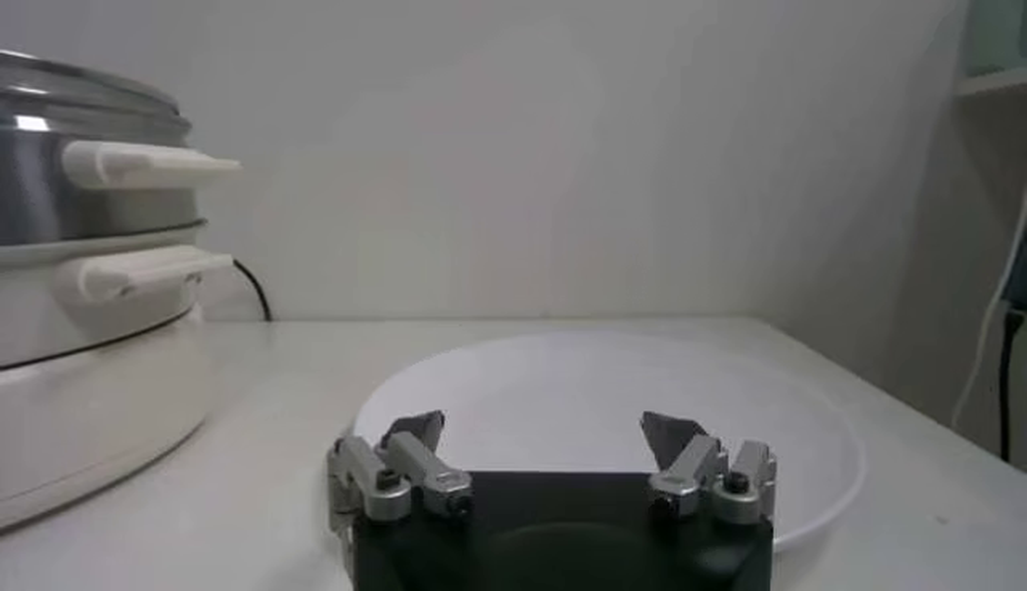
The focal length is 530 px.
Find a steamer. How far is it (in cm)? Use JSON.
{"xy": [81, 370], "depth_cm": 28.4}
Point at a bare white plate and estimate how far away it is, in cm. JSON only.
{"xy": [610, 402], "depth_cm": 42.8}
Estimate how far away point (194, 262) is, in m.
0.32
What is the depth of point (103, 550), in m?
0.26
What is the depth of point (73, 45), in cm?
61.7
